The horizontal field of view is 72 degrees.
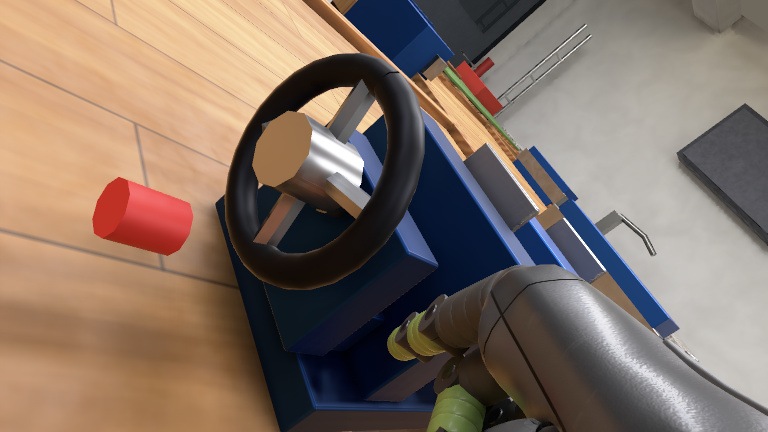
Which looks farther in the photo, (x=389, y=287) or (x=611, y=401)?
(x=389, y=287)

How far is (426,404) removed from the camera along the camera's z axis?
1.120 feet

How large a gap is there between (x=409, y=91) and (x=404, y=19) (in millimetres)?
1653

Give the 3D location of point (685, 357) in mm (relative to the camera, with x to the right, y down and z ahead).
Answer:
(55, 26, 96)

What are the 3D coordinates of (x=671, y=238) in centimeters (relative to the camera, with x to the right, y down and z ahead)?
(271.1, 21.2, 496.6)

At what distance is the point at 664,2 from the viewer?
5.693 m

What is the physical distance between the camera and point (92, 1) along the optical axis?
1.320 ft

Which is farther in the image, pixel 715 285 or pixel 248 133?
pixel 715 285

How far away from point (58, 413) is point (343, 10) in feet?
7.115

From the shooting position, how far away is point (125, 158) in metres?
0.309

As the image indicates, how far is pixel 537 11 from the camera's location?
623.9cm

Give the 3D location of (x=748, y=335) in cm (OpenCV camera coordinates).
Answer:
(305.6, 100.2, 441.5)

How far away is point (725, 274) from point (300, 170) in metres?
5.390

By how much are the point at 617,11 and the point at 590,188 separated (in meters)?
2.129

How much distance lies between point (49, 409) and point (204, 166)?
0.214 metres

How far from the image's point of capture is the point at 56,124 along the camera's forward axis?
28.2 centimetres

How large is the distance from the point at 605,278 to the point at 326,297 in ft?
3.693

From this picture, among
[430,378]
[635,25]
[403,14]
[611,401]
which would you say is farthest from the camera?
[635,25]

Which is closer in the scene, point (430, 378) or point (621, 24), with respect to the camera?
point (430, 378)

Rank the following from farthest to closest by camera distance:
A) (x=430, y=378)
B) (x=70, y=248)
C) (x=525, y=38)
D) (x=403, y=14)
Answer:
(x=525, y=38), (x=403, y=14), (x=430, y=378), (x=70, y=248)

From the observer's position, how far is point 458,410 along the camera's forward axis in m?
0.165

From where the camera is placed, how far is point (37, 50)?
1.020 ft

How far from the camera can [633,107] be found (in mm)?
5543
